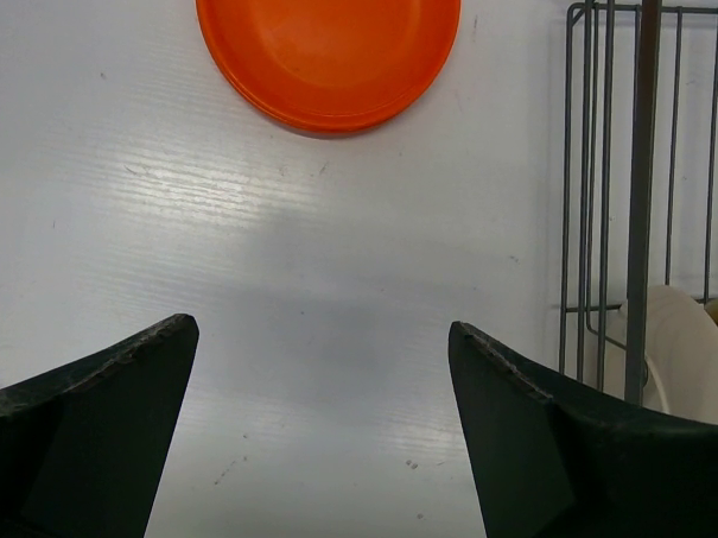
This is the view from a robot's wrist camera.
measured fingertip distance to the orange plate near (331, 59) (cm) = 19.9
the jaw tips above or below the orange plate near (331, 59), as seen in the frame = below
